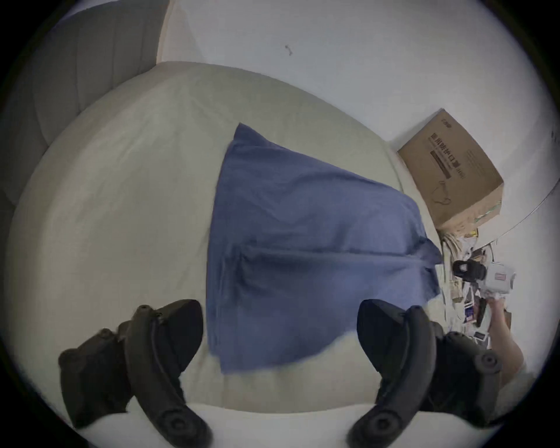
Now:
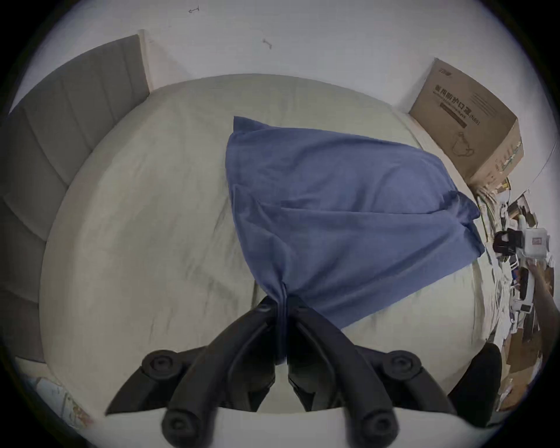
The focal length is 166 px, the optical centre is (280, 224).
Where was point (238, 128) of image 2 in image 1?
[239, 137]
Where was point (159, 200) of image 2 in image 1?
[140, 200]
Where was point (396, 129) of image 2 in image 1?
[385, 170]
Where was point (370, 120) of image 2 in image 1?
[364, 156]
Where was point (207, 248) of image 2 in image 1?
[189, 270]
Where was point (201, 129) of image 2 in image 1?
[199, 125]
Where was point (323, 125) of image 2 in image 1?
[320, 154]
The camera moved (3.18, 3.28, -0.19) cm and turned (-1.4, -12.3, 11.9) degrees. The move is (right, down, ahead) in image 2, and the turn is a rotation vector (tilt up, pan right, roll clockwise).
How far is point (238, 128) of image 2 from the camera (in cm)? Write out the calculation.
Match in image 1: (239, 137)
Lens distortion: too large to triangulate
Estimated depth ≈ 26.3 cm
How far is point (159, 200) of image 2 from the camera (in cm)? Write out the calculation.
Match in image 1: (140, 200)
Lens distortion: too large to triangulate
Estimated depth ≈ 19.4 cm
